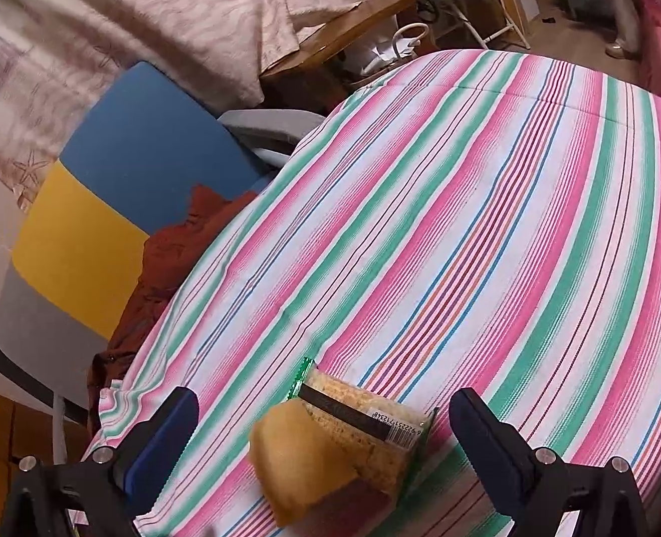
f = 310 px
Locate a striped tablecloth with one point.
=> column 500, row 229
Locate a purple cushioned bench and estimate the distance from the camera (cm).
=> I can't find the purple cushioned bench in this picture.
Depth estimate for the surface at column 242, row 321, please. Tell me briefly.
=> The camera is separated from the surface at column 242, row 321 by 28.7 centimeters.
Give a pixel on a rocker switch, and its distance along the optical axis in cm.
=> I don't see a rocker switch.
